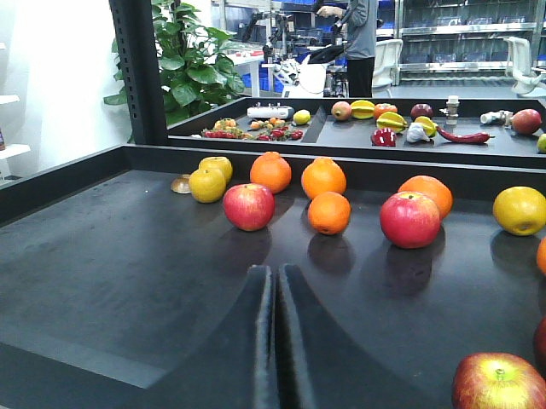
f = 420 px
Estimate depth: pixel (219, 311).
574 millimeters.
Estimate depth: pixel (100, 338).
532 millimeters.
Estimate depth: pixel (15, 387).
465 millimeters.
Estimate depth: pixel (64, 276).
676 millimeters.
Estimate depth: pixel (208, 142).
1204 millimeters.
